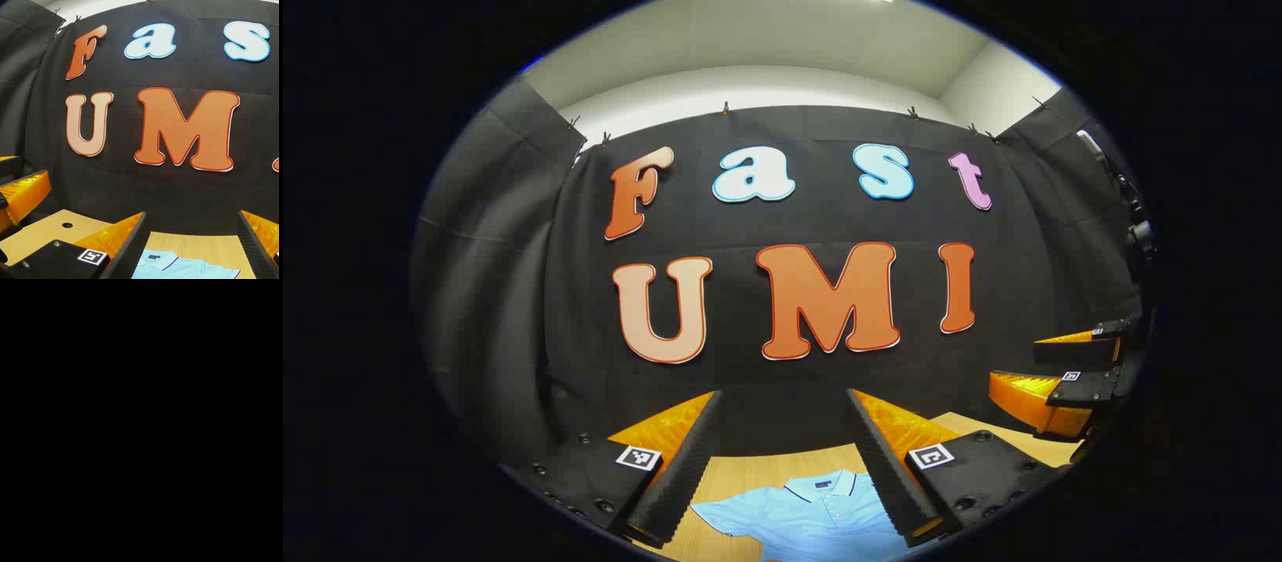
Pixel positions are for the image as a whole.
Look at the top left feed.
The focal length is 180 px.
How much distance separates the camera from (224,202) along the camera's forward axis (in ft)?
1.82

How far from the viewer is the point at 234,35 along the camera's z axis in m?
0.49

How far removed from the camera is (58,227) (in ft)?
2.08

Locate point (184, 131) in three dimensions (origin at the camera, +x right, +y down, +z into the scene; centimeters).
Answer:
(15.4, -3.0, 57.8)

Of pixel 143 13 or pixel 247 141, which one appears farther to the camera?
pixel 143 13

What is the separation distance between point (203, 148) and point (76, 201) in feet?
2.21

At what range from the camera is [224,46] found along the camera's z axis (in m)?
0.51

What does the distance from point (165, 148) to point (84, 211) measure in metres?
0.57

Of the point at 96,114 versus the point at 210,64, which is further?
the point at 96,114

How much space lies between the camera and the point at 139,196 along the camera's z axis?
0.67m

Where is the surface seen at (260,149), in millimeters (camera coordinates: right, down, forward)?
(413, 42, 489)

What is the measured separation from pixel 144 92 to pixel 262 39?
543mm

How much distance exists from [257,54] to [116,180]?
2.631ft

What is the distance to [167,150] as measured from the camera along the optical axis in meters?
0.61

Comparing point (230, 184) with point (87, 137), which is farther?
point (87, 137)

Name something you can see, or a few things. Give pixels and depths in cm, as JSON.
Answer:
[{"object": "wooden table", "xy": [190, 248], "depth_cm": 52.4}]

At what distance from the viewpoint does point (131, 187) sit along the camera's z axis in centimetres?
67.4

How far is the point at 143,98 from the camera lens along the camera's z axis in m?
0.63
